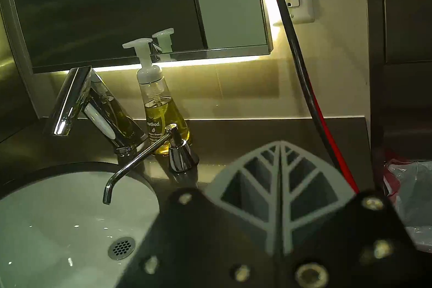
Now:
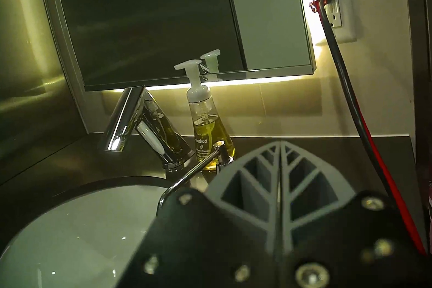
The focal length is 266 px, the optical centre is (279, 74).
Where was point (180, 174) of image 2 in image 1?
[131, 158]
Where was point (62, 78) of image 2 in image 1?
[11, 60]
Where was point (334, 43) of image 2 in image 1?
[289, 23]
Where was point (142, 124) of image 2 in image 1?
[90, 107]
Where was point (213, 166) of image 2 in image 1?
[166, 149]
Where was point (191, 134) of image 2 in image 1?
[143, 117]
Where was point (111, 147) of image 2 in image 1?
[57, 131]
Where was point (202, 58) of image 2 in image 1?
[154, 37]
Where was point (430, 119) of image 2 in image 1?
[384, 100]
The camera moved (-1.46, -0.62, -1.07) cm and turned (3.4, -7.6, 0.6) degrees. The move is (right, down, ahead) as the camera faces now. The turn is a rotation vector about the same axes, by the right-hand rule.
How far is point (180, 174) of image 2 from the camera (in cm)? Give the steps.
Same point in image 1: (131, 158)
Lens distortion: too large to triangulate
Estimated depth: about 50.6 cm
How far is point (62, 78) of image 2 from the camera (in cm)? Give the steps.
Same point in image 1: (11, 60)
Lens distortion: too large to triangulate
Estimated depth: about 72.1 cm
